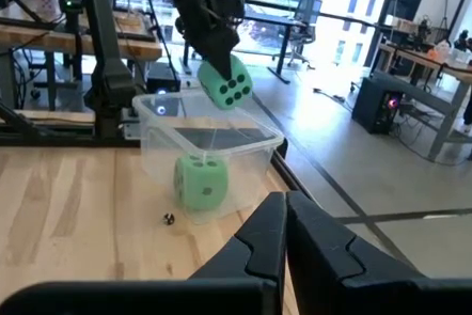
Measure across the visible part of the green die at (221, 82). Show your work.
Physical span ~ 8.8 cm
Opposite edges: (205, 91), (247, 70)
Span in the image = sqrt((247 - 205)**2 + (91 - 70)**2) = 47 px
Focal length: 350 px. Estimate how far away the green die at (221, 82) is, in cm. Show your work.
Depth = focal length * physical span / span in the image = 350 * 8.8 / 47 = 65.5 cm
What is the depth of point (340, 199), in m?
2.305
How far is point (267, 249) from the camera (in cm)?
6.9
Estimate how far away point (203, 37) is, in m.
0.553
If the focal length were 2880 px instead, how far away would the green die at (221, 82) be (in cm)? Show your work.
Depth = focal length * physical span / span in the image = 2880 * 8.8 / 47 = 539.2 cm
